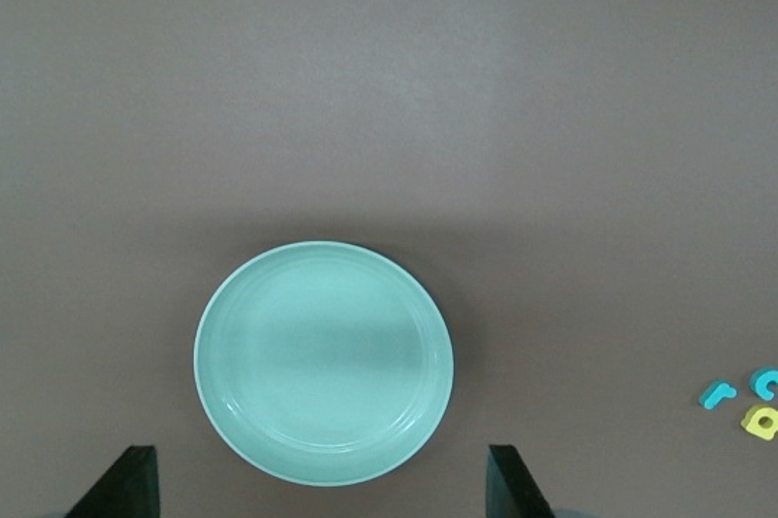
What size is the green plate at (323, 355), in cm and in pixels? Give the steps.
Physical size ~ 19.7 cm
Edge pixels: (194, 363), (452, 363)
Size in pixels = 452 - 194 = 258 px
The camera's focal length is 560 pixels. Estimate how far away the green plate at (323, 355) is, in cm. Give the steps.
Depth = focal length * physical size / size in pixels = 560 * 19.7 / 258 = 42.8 cm
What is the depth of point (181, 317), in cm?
44.6
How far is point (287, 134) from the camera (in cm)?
41.7
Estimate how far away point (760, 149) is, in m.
0.406
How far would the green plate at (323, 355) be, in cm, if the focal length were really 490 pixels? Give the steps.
Depth = focal length * physical size / size in pixels = 490 * 19.7 / 258 = 37.4 cm
